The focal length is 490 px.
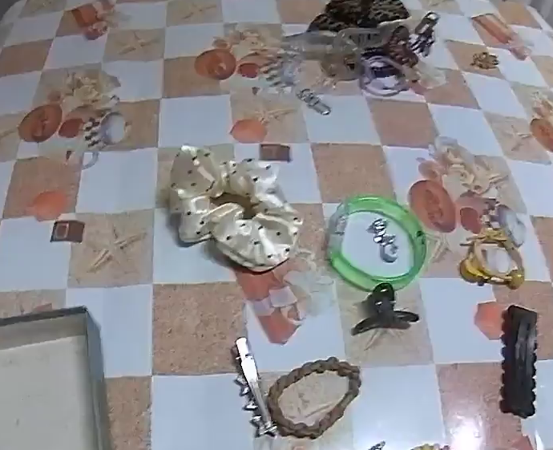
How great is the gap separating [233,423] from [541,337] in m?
0.246

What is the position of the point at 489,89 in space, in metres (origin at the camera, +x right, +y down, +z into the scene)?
(0.237, -0.164, 0.510)

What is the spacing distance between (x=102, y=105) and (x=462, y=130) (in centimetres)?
33.8

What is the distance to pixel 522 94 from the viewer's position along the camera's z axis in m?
0.517

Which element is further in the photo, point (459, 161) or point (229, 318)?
point (459, 161)

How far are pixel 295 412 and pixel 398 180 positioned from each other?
216 mm

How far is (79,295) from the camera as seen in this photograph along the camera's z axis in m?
0.323

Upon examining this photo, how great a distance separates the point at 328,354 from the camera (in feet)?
1.037

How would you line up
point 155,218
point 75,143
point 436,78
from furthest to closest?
point 436,78, point 75,143, point 155,218

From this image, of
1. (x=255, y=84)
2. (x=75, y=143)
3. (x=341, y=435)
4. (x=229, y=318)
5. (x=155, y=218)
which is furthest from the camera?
(x=255, y=84)

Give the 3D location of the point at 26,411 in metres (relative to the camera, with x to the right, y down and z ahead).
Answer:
(-0.158, 0.112, 0.267)

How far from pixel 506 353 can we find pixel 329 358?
5.41 inches

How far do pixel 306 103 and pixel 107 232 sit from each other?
0.713 feet

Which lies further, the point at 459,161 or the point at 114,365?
the point at 459,161

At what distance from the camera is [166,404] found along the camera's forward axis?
0.287m

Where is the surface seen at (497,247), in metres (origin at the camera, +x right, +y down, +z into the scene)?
(0.182, 0.009, 0.383)

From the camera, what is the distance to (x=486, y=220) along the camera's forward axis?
1.304 ft

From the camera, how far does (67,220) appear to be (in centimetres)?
35.9

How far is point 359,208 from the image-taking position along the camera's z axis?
0.387m

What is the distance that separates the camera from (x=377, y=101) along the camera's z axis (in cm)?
46.9

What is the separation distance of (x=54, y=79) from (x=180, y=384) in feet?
1.137

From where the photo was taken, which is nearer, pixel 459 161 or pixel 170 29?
pixel 459 161

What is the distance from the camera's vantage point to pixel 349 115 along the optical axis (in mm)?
452
